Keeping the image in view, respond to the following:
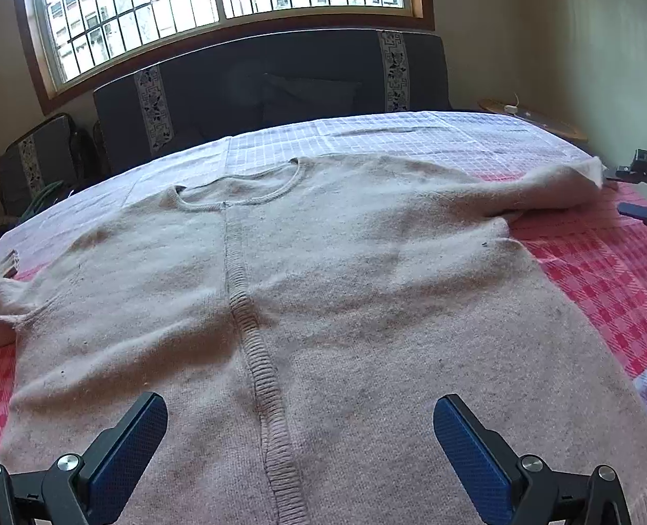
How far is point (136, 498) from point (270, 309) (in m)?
0.14

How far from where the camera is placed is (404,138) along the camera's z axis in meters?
0.46

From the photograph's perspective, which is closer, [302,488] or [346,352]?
[302,488]

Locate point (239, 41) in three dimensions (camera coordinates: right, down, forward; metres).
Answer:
(-0.307, -0.902, 1.004)

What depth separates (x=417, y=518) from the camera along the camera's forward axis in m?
0.10

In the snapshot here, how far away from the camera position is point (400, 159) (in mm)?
368

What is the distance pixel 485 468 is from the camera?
6.2 centimetres

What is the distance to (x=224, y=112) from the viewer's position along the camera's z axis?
1130mm

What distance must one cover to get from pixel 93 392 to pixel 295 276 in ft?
0.53

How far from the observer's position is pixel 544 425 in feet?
0.40

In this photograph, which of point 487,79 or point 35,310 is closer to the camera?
point 35,310

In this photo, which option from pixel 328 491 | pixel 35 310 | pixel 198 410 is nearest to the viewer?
pixel 328 491

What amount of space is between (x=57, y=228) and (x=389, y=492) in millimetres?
559

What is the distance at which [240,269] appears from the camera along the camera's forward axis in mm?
225

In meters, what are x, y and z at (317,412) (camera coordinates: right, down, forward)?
(-0.002, 0.072, 0.140)

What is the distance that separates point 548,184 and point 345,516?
1.131ft

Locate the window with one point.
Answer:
[221, 2]

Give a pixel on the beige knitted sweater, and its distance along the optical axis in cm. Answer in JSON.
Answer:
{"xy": [298, 315], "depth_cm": 19.1}

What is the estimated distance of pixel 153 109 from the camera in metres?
1.07
